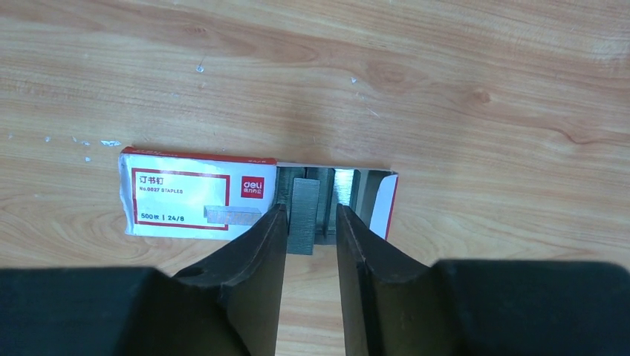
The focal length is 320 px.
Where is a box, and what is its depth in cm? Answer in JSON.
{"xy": [186, 195], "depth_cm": 14.2}
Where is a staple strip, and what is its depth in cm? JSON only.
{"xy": [303, 223], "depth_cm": 15.4}
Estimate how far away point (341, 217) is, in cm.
12.9
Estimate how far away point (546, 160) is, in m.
0.165
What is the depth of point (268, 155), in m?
0.153
